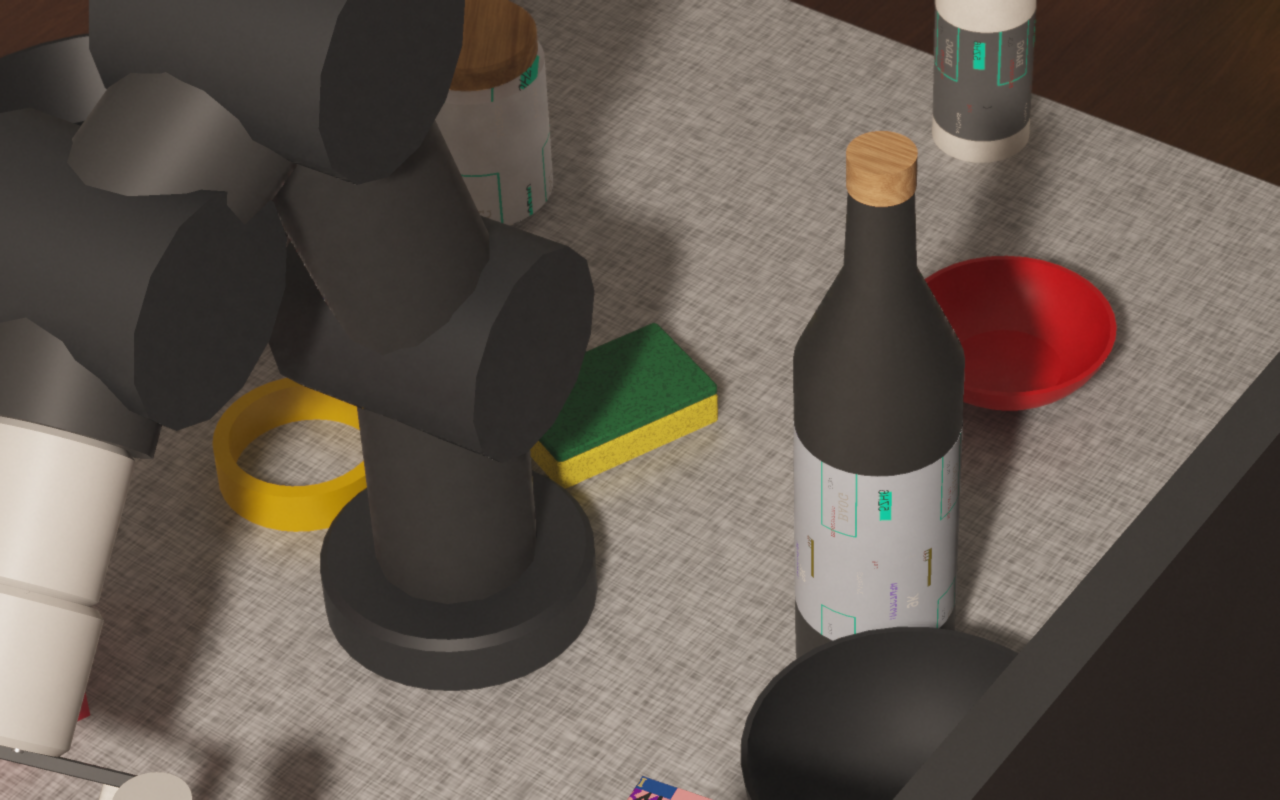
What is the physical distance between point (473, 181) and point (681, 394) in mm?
199

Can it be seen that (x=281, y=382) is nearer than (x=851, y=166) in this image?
No

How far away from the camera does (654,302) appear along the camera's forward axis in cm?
178.5

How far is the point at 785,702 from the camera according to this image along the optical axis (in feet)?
4.924

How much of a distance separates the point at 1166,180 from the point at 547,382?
49.6 cm

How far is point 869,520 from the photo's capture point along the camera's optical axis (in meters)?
1.477

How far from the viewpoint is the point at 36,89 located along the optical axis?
6.257 ft

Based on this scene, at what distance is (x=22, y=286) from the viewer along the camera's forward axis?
129.2 centimetres

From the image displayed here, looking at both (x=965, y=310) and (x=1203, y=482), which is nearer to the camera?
(x=1203, y=482)

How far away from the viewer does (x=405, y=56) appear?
1294mm

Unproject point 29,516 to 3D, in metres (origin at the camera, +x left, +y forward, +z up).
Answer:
(0.239, 1.291, -0.046)

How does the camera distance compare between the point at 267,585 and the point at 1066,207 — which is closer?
the point at 267,585

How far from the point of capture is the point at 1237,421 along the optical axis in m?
1.141

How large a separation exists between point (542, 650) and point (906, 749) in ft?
0.595

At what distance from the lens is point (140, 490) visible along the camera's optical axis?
1.689m

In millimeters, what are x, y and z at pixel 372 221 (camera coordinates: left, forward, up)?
(111, 1368, 74)

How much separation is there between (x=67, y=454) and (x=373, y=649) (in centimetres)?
30.7
